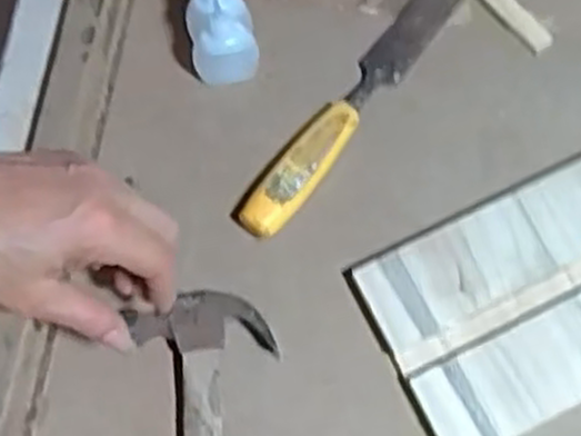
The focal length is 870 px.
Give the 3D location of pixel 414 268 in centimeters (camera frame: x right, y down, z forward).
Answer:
(8.2, 3.3, 57.6)

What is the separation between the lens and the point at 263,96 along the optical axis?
0.630 m

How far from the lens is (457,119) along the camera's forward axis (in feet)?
2.038

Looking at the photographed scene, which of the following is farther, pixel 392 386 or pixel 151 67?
pixel 151 67

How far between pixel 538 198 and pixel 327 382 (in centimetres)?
18.8

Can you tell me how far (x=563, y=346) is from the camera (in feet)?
1.836

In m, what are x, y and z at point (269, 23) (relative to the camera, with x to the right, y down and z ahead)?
(-0.016, -0.147, 0.659)

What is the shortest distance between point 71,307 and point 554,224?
318 mm

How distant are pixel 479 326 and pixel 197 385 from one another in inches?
7.29

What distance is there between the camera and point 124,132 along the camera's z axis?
24.72 inches

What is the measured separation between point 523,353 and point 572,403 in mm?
43

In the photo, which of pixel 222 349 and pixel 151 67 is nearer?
pixel 222 349

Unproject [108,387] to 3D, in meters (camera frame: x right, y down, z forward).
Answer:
(-0.118, 0.110, 0.572)

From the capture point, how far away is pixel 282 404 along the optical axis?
568 millimetres

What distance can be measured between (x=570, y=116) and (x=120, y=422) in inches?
14.79

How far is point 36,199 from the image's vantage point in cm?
44.3

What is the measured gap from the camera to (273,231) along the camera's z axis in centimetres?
58.7

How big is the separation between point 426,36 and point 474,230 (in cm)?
15.6

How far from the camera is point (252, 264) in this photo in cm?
59.0

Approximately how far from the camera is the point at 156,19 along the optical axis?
2.185ft

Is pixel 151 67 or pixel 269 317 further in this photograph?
pixel 151 67
